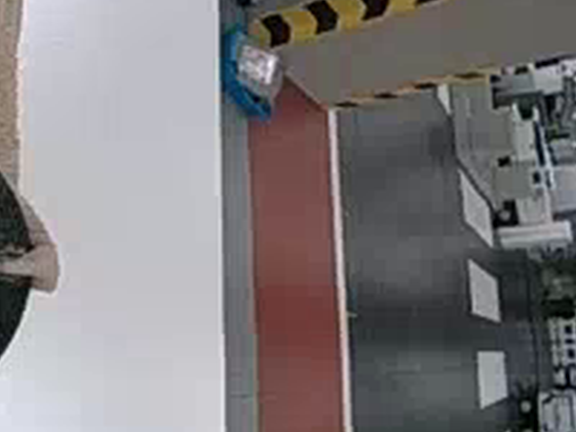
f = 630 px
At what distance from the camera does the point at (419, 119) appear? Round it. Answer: Roughly 524 cm from the viewpoint.
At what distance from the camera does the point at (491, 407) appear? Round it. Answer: Roughly 664 cm from the viewpoint.
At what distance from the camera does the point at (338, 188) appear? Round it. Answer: Roughly 330 cm from the viewpoint.
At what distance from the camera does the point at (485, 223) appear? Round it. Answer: Roughly 785 cm from the viewpoint.
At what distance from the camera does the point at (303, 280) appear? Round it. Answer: Roughly 273 cm from the viewpoint.
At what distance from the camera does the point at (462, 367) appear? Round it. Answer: Roughly 558 cm from the viewpoint.
